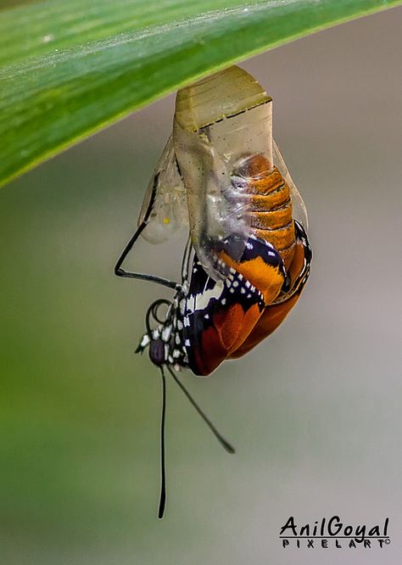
how far away is the translucent pupa casing at x=213, y=164 from the camera in this shot
Answer:
8.7 cm
What's the z-distance of the butterfly emerging from pupa at x=223, y=233 from the camera?
Answer:
8.9 cm
For this image, determine the depth of point x=228, y=271.
Answer:
9.0 cm
distance from camera to point x=59, y=142?
Answer:
5.5 cm
Find which of point x=181, y=66 and point x=252, y=93 lies farther from the camera.
Answer:
point x=252, y=93
